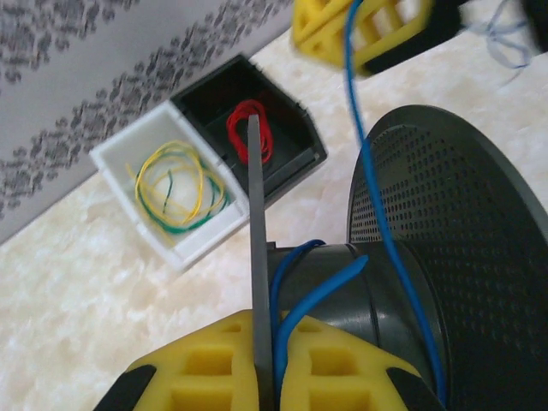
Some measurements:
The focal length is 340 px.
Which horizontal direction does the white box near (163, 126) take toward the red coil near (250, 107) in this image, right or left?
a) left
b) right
b
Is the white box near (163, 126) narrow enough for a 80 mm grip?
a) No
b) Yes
a
